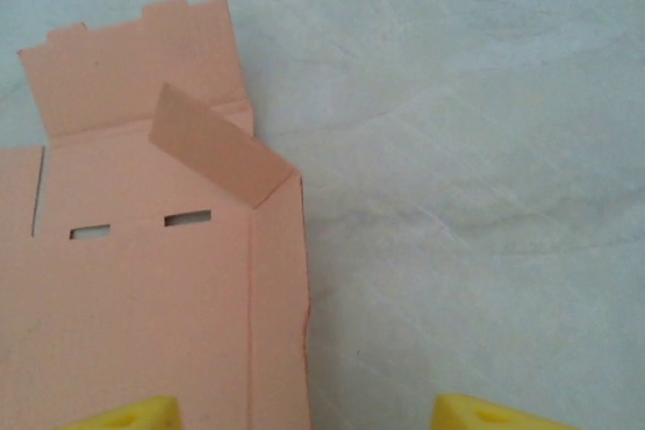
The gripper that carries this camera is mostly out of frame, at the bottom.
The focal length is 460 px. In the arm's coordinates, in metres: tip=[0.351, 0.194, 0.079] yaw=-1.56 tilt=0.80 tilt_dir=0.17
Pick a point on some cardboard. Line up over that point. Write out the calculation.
Cardboard: at (64, 321)
Going straight down, the gripper lands at: (336, 412)
Error right in the image ≈ -0.107 m
Error up in the image ≈ 0.035 m
Image right, in the arm's axes = (cos(yaw), sin(yaw)) = (cos(-1.56), sin(-1.56)) = (0.011, -1.000)
Image up, in the arm's axes = (-sin(yaw), cos(yaw)) = (1.000, 0.011)
Move = error right × image right + error up × image up = -0.107 × (0.011, -1.000) + 0.035 × (1.000, 0.011) = (0.034, 0.107) m
Target = tip + move = (0.351, 0.194) + (0.034, 0.107) = (0.385, 0.301) m
Distance to move = √(0.034² + 0.107²) = 0.112 m
Lined up before the move (within 0.02 m)? 0.112 ≥ 0.02, so no
